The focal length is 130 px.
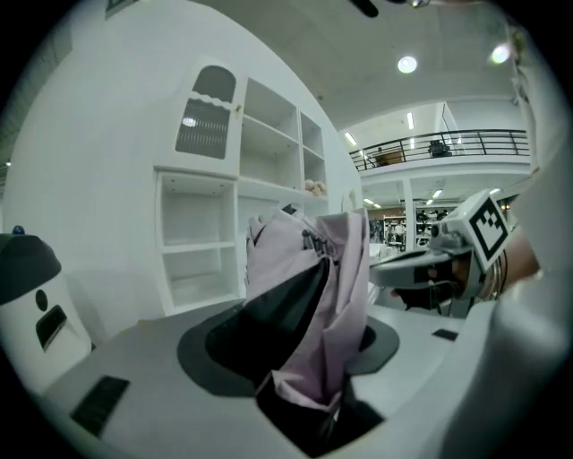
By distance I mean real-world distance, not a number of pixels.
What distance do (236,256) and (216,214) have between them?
301 mm

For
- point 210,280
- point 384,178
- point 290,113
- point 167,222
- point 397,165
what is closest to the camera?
point 167,222

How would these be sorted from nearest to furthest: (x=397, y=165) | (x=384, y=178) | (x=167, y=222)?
(x=167, y=222) < (x=397, y=165) < (x=384, y=178)

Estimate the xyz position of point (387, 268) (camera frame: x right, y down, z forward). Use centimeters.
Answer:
(12.3, 4.7, 14.1)

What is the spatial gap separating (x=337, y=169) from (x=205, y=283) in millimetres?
1798

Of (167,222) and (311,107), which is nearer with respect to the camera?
(167,222)

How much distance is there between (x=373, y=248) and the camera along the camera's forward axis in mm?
1560

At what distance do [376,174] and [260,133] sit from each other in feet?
13.092

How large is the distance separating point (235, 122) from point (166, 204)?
46.6 centimetres

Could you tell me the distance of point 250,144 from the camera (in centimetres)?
71.4

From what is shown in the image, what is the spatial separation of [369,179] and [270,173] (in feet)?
12.715

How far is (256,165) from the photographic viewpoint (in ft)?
2.635

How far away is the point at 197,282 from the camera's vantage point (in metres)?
0.569

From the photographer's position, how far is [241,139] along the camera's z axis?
0.652 meters

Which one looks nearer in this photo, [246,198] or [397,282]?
[397,282]

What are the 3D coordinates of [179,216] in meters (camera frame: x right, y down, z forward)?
(-0.497, -0.065, 0.529)

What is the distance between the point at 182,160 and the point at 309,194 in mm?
656

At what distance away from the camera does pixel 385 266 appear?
0.477 ft

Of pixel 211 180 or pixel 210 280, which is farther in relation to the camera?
pixel 210 280

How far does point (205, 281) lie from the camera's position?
1.951 ft

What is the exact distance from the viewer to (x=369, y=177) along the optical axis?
352.6 cm

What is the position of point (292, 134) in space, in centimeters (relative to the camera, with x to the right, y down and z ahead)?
(3.5, -62.8, 77.1)

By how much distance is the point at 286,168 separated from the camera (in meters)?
0.827
